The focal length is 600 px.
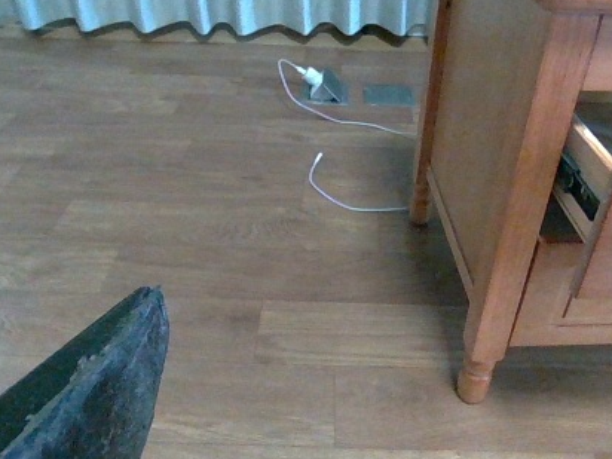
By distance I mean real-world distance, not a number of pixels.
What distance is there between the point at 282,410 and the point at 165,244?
0.38 m

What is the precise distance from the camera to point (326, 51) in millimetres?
1646

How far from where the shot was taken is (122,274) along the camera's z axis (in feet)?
3.00

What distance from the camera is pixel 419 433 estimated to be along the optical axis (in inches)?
27.07

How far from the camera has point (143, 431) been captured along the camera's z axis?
0.322ft

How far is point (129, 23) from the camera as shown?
5.666 ft

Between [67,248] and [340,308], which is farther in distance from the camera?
[67,248]

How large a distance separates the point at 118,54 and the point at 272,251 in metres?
0.95

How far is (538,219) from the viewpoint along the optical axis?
0.53 meters

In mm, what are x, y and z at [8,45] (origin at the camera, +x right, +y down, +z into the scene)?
(-820, -509, 1648)

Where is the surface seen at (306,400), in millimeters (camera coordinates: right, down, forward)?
(2, 205, 727)

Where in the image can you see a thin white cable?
[351, 207]

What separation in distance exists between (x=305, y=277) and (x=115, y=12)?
116.4 cm

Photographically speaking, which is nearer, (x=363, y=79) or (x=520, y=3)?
(x=520, y=3)

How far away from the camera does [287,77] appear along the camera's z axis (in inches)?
59.03

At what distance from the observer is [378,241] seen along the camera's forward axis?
3.187ft

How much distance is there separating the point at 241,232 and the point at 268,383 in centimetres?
31.4
